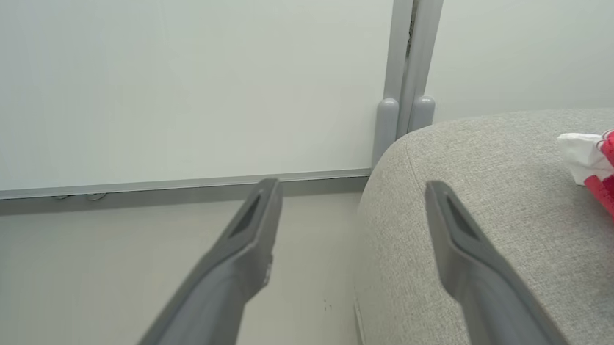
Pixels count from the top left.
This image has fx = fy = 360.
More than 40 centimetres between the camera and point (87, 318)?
Yes.

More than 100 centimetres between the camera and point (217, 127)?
No.

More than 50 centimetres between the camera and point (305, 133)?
Yes.

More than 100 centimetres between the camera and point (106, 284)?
No.

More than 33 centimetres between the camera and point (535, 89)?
Yes.

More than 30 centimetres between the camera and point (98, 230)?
Yes.

